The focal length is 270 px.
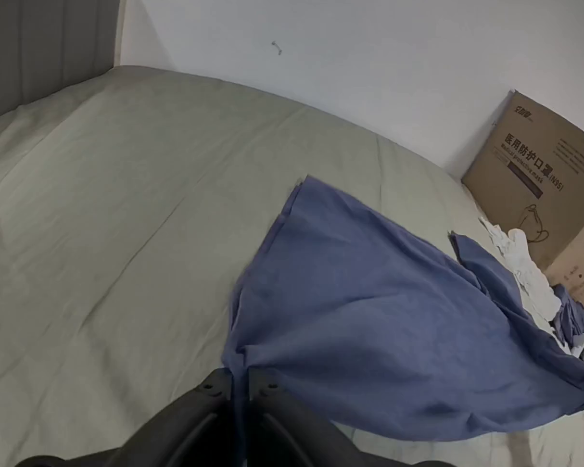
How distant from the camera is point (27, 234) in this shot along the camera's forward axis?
0.19m

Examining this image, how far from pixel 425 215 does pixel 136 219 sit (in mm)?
554

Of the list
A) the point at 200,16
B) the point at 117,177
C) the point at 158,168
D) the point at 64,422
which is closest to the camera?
the point at 64,422

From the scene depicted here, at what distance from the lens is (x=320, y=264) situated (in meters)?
0.31

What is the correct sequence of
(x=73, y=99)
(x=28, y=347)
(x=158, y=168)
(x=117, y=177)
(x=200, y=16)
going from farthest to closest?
1. (x=200, y=16)
2. (x=73, y=99)
3. (x=158, y=168)
4. (x=117, y=177)
5. (x=28, y=347)

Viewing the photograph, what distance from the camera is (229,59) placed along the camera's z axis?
84.1 centimetres

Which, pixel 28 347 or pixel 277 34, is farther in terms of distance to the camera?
pixel 277 34

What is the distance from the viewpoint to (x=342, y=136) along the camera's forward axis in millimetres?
753

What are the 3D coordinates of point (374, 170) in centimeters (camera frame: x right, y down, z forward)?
(20.1, -15.4, 64.3)

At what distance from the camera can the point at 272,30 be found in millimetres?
778

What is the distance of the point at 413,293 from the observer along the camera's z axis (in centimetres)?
33.2

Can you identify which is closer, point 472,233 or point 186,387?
point 186,387

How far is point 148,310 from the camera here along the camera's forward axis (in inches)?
7.90

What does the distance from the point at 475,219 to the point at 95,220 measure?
0.95 meters

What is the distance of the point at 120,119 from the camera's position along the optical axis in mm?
427

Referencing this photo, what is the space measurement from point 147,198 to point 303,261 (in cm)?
20.1

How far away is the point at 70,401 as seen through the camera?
0.12 meters

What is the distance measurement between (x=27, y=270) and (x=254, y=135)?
46.7 cm

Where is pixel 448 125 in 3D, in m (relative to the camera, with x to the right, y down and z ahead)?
(0.651, -0.442, 0.966)

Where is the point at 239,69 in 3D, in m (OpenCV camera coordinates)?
(-0.165, -0.596, 0.864)

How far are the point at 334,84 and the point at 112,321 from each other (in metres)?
0.99

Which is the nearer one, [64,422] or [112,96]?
[64,422]

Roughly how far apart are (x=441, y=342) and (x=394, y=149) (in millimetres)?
758
